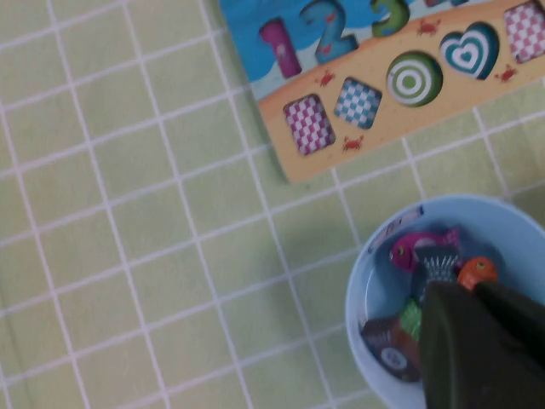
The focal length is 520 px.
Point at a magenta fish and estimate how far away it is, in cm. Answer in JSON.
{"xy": [404, 257], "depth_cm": 30.7}
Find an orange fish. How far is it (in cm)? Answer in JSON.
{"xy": [479, 268], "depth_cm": 30.3}
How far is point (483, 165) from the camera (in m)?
0.325
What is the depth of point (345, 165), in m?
0.330
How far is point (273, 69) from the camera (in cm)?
33.4
